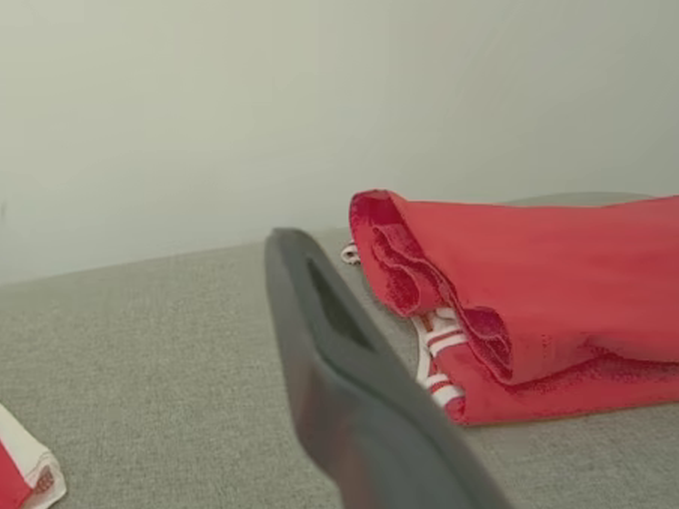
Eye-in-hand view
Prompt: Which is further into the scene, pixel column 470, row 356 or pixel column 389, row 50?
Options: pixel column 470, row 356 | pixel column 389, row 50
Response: pixel column 389, row 50

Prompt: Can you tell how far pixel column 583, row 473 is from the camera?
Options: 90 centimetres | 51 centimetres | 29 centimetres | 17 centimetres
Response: 29 centimetres

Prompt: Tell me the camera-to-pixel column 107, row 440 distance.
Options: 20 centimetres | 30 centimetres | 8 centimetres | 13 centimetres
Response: 30 centimetres

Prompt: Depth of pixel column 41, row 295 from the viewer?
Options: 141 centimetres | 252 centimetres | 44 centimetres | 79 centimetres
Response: 44 centimetres

